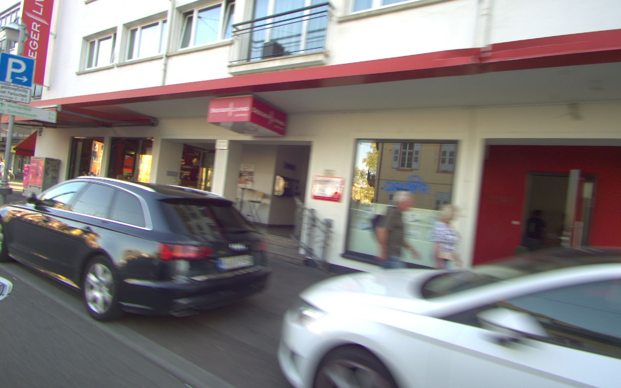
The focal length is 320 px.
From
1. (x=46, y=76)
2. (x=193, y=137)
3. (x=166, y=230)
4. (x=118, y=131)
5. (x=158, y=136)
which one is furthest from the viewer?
(x=46, y=76)

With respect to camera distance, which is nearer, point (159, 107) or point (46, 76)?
point (159, 107)

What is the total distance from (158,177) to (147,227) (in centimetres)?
765

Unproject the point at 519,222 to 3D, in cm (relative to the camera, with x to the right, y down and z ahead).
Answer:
(440, 40, 676)

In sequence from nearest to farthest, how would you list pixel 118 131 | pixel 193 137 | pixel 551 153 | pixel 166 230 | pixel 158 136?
pixel 166 230 < pixel 551 153 < pixel 193 137 < pixel 158 136 < pixel 118 131

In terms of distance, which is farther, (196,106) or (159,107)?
(159,107)

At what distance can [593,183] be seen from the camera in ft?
20.2

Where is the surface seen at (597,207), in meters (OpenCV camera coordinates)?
(5.52, 0.08, 6.17)

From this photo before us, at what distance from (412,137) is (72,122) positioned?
12.2 m

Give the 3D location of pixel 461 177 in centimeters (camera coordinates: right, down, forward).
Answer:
(261, -42, 560)

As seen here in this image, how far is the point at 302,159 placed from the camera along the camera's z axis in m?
11.5

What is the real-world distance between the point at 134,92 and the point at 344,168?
557cm

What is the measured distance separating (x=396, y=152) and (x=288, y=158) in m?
3.90

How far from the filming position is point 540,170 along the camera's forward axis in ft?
21.7

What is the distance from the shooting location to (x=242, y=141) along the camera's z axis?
835cm

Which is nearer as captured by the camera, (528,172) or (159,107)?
(528,172)

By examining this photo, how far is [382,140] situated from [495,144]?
2.00 meters

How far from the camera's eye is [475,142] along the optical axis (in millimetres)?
5517

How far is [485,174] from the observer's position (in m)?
7.14

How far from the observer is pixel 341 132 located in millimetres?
6809

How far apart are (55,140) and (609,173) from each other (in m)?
18.5

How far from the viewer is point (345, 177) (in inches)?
263

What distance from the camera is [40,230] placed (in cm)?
399
